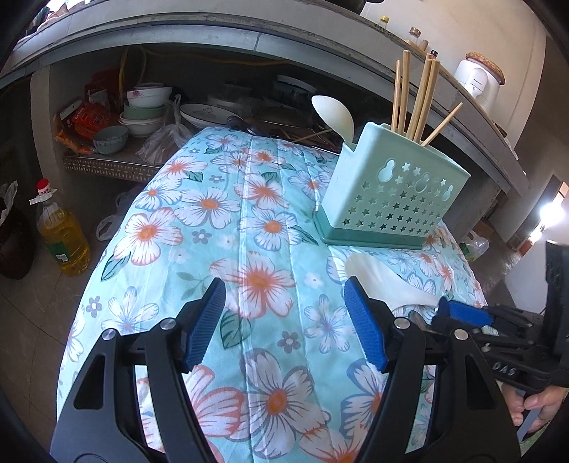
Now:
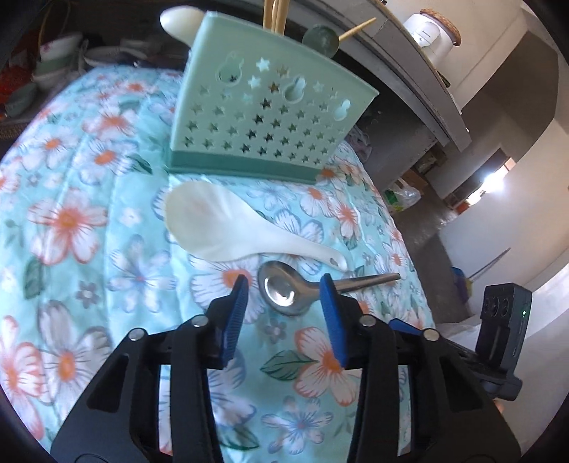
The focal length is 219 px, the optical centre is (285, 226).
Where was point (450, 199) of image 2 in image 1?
[514, 241]
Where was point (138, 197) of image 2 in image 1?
[314, 264]
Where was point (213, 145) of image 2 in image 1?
[362, 224]
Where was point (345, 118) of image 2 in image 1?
[448, 198]
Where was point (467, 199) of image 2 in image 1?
[529, 238]
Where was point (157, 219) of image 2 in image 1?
[333, 282]
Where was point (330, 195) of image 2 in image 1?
[435, 258]
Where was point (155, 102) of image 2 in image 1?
[291, 175]
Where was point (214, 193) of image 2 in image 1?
[369, 262]
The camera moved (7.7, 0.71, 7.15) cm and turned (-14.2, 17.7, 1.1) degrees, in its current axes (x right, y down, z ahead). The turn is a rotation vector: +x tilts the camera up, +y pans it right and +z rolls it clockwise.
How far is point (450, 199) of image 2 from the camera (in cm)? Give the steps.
Match in image 1: (514, 241)
Lens distortion: too large to triangulate
Depth by eye ≈ 379.2 cm
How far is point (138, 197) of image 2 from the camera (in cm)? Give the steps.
Match in image 1: (314, 264)
Lens distortion: too large to triangulate
Depth by eye ≈ 14.2 cm
